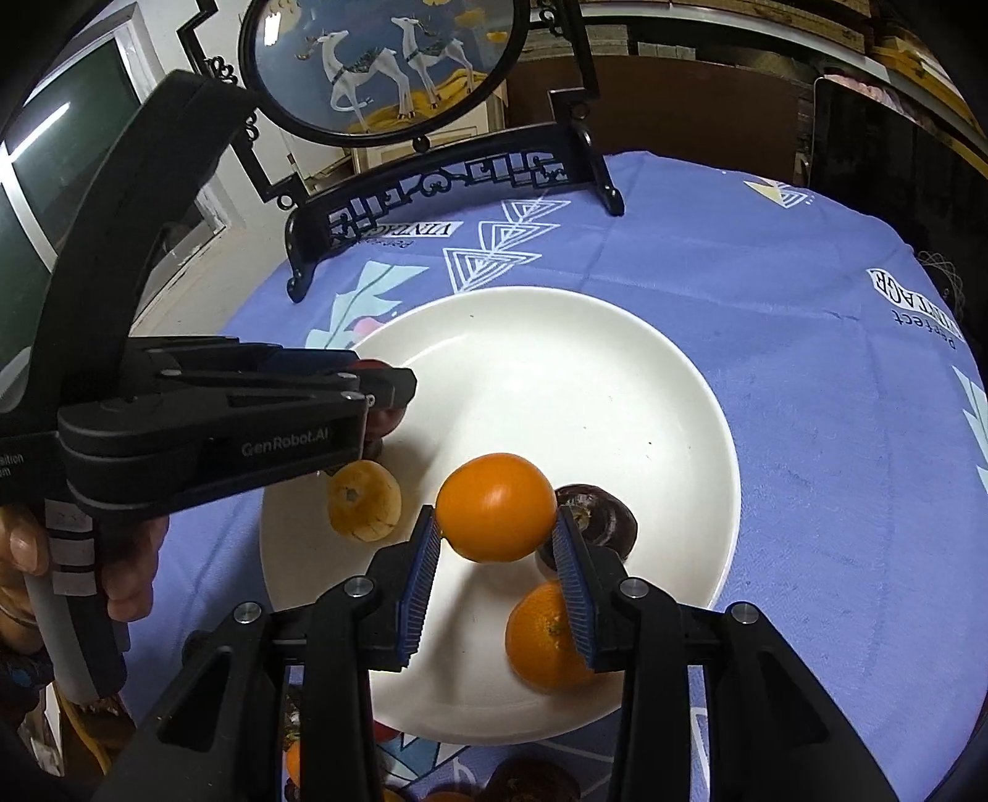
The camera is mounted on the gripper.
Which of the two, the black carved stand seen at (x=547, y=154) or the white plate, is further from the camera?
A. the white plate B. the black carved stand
B
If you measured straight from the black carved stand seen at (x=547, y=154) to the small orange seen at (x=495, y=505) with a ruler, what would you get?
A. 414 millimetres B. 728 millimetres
A
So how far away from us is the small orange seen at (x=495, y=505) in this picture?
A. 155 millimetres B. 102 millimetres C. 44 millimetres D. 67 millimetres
B
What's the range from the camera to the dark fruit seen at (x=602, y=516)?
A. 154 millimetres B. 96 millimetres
A
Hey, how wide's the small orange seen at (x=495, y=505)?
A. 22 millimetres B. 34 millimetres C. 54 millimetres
B
